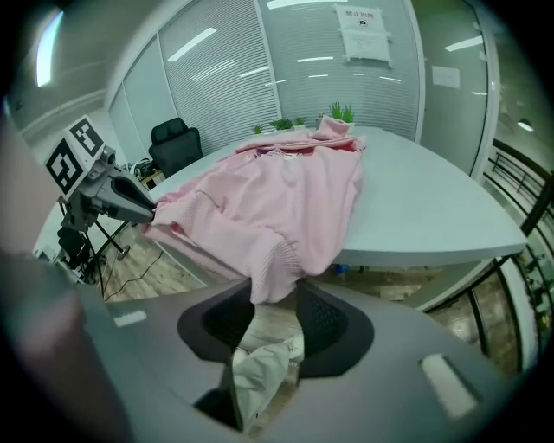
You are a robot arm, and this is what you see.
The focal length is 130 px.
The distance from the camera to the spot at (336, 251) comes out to 3.5 in.
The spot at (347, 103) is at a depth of 27.0 in.
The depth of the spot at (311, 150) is 11.1 in.
